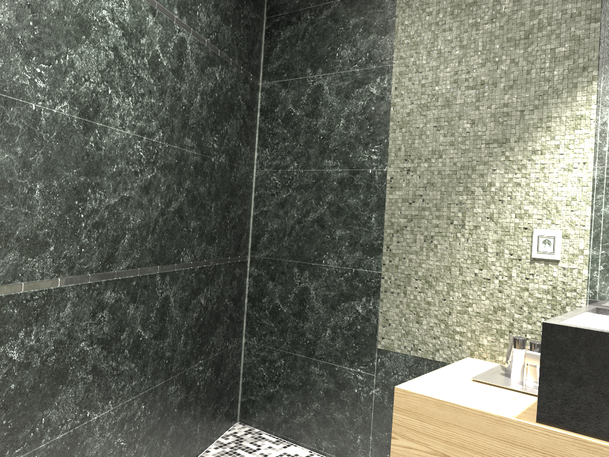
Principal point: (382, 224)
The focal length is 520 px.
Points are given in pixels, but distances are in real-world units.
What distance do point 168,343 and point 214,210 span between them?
747 mm

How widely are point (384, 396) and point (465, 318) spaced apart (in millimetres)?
646

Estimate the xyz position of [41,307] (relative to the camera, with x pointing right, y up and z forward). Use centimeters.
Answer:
(-110, -27, 167)

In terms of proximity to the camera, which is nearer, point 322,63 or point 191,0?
point 191,0

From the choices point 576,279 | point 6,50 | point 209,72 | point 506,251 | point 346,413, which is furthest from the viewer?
point 346,413

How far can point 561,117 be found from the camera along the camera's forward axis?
89.3 inches

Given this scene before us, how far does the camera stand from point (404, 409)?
1912mm

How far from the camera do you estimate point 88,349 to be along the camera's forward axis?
75.1 inches

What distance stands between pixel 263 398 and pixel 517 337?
1806 millimetres

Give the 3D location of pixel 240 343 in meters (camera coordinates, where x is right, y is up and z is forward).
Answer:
(-0.91, -0.76, 3.32)

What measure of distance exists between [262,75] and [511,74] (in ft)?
5.53

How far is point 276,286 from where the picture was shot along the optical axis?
3.21 meters

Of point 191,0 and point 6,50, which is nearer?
point 6,50

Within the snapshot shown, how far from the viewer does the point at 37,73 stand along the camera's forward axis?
62.8 inches

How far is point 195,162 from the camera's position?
2595mm

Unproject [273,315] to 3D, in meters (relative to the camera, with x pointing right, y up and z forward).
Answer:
(-0.68, -0.56, 3.21)

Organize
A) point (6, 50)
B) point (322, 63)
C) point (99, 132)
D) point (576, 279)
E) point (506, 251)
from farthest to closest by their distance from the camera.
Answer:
point (322, 63)
point (506, 251)
point (576, 279)
point (99, 132)
point (6, 50)

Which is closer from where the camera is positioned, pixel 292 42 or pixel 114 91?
pixel 114 91

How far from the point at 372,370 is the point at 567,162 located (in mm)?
1455

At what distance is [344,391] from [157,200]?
1.42 meters

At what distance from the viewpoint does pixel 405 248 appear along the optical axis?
269 centimetres

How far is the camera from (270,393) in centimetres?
320

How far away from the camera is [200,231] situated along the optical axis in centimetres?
269
